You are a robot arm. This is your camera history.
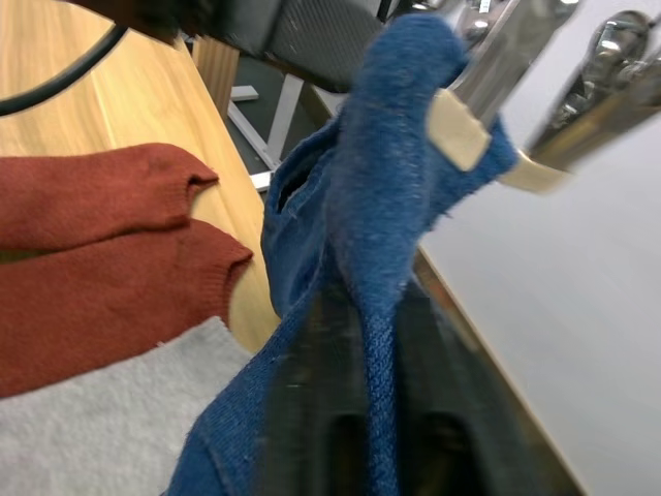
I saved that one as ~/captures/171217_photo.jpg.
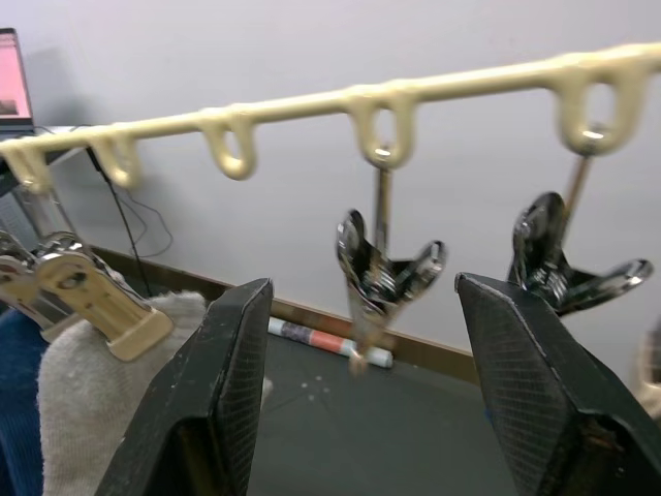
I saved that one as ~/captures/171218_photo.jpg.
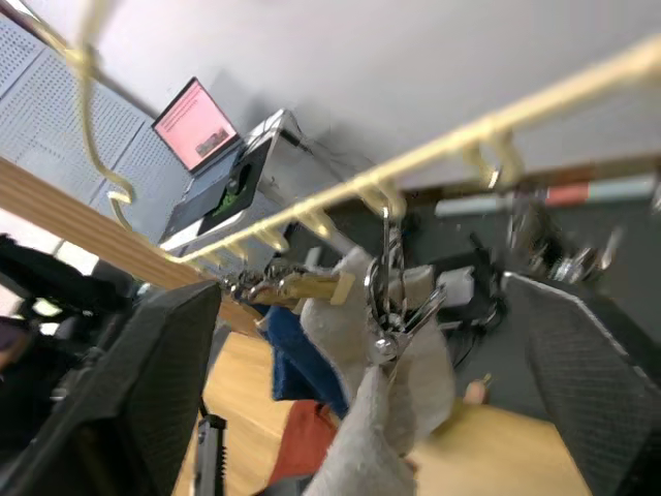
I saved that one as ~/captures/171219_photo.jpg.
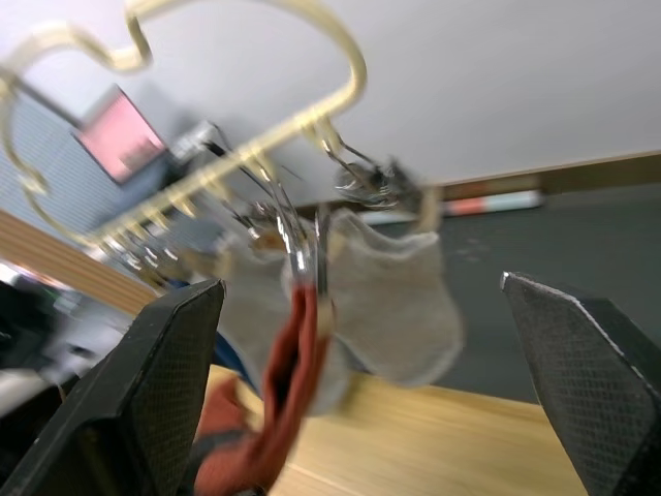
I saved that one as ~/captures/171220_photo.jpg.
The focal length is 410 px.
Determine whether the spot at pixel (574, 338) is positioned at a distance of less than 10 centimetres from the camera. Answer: yes
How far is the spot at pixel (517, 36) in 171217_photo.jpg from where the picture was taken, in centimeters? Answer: 9.0
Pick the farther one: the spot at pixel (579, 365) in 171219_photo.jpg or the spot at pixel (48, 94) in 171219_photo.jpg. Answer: spot at pixel (48, 94) in 171219_photo.jpg
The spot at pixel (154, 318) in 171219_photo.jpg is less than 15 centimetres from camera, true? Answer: yes
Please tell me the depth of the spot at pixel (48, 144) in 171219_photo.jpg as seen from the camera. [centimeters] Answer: 145.6
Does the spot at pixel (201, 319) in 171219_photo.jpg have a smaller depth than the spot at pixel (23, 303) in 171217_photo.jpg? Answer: yes
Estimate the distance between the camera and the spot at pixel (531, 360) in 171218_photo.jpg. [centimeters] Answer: 7.0
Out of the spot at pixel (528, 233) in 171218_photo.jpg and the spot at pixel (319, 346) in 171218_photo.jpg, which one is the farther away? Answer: spot at pixel (319, 346) in 171218_photo.jpg
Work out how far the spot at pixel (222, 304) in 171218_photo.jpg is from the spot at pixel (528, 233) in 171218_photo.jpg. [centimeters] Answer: 9.7
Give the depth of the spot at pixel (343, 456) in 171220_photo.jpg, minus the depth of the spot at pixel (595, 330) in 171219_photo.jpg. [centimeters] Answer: 28.2
